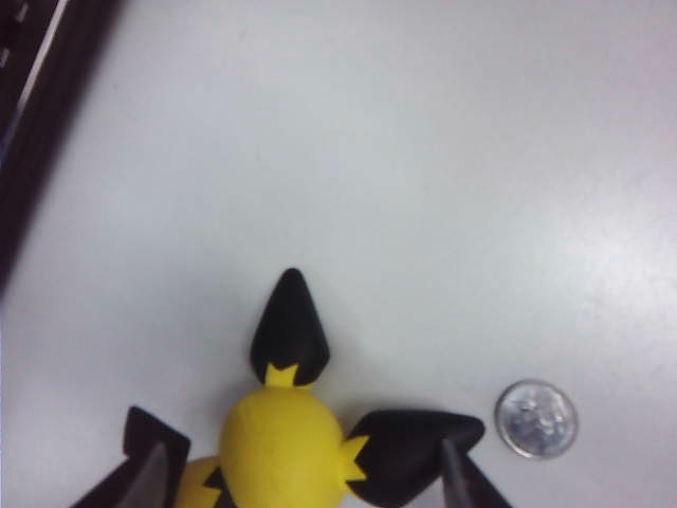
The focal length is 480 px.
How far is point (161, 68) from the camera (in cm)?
14.6
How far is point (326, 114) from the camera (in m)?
0.13
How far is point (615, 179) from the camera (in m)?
0.12
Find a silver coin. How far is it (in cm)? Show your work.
Pixel: (538, 419)
Edges: (515, 452), (557, 388)
Apparent span = √((557 − 515)² + (452 − 388)²) = 77 px
Real span ≈ 1.8 cm
Distance = focal length × real span / apparent span = 480 × 1.8 / 77 = 11.2 cm
